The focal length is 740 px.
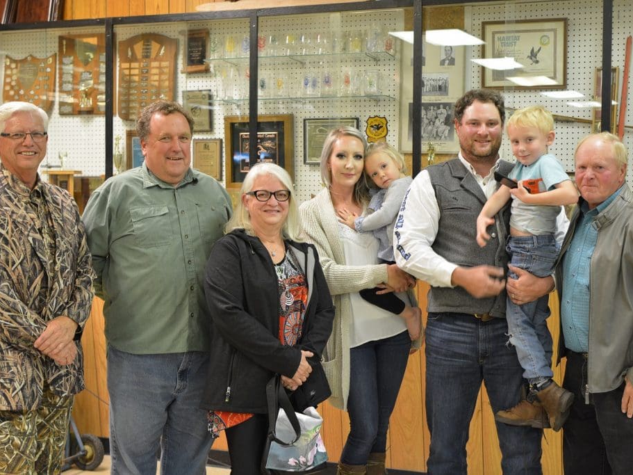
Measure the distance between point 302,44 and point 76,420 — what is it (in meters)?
2.72

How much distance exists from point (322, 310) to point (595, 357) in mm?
964

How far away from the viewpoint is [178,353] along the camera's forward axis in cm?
274

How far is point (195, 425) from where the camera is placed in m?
2.79

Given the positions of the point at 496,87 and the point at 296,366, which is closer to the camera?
the point at 296,366

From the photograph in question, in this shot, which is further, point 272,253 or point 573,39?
point 573,39

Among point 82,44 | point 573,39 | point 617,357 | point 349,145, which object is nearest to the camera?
point 617,357

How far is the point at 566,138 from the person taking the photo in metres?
3.81

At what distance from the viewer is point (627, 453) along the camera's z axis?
8.27 ft

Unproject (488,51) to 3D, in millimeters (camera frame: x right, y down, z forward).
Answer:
(917, -995, 3968)

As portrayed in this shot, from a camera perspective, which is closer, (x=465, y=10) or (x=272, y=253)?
(x=272, y=253)

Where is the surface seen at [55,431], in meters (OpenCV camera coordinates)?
(-0.93, 0.69, 2.65)

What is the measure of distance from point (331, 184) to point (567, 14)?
1.69 m

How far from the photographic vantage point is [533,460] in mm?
2721

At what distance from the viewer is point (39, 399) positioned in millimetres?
2516

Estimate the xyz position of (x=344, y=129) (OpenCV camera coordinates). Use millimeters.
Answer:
(115, -444, 3068)

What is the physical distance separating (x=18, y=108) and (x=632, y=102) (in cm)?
287

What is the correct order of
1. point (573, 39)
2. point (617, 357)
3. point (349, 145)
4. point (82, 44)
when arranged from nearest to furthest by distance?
point (617, 357)
point (349, 145)
point (573, 39)
point (82, 44)

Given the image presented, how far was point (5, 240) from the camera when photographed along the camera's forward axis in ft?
8.16

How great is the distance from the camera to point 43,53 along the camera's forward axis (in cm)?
475

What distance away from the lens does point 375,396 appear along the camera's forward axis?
3000 millimetres

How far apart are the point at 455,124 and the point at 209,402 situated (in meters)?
1.39

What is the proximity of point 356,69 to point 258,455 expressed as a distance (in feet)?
7.94
